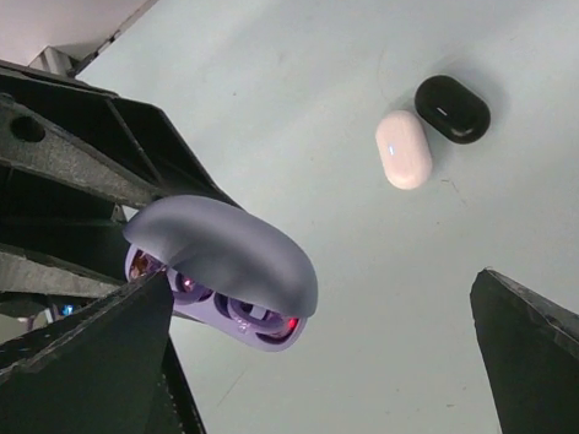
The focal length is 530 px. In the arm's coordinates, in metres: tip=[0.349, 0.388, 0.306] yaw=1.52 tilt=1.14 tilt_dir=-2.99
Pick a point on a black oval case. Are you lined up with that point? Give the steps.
Black oval case: pixel (450, 107)
Going straight down, the gripper lands at: (473, 314)
Offset right in the image ≈ -0.004 m
Offset up in the image ≈ 0.160 m
Image right, in the arm's axes = (cos(yaw), sin(yaw)) = (cos(1.52), sin(1.52)) = (0.051, 0.999)
Image up, in the arm's axes = (-sin(yaw), cos(yaw)) = (-0.999, 0.051)
Move = offset right × image right + offset up × image up = -0.004 × (0.051, 0.999) + 0.160 × (-0.999, 0.051) = (-0.160, 0.004) m
New position = tip + move = (0.349, 0.388) + (-0.160, 0.004) = (0.189, 0.392) m
Distance to move = √((-0.160)² + 0.004²) = 0.160 m
Lined up (within 0.02 m)? 0.160 ≥ 0.02, so no
